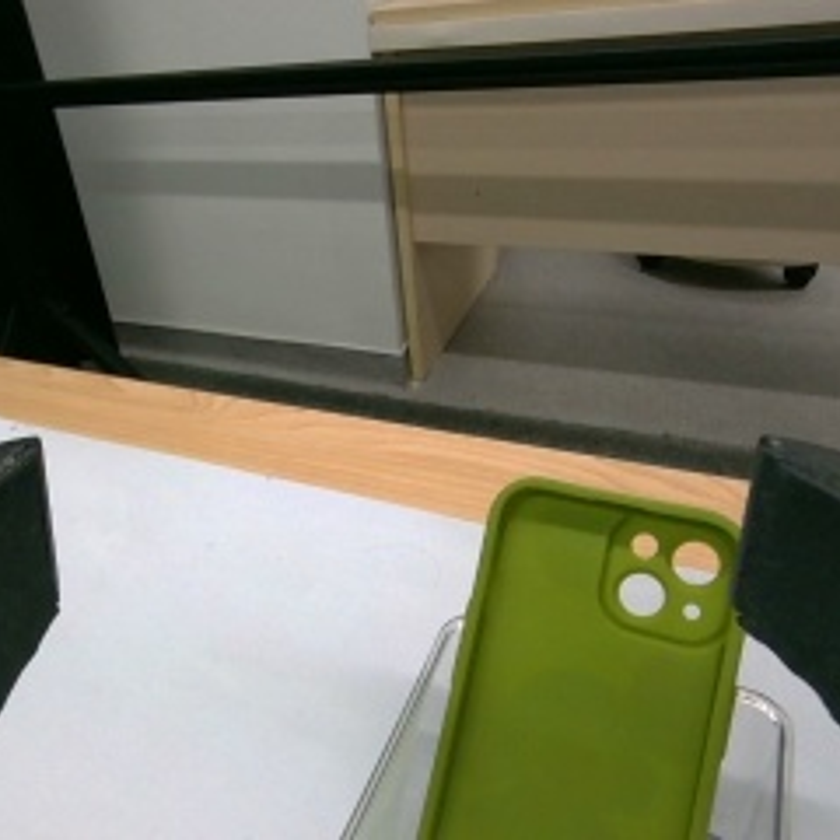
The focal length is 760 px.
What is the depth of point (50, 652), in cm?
35.6
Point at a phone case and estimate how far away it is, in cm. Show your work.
Pixel: (600, 656)
Endpoints: (458, 653), (729, 707)
Size in pixels = √((729 - 458)² + (707 - 653)²) = 276 px
Physical size ≈ 7.5 cm
Depth = focal length · physical size / size in pixels = 760 · 7.5 / 276 = 20.7 cm
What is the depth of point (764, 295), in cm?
178.7
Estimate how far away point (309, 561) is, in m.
0.383
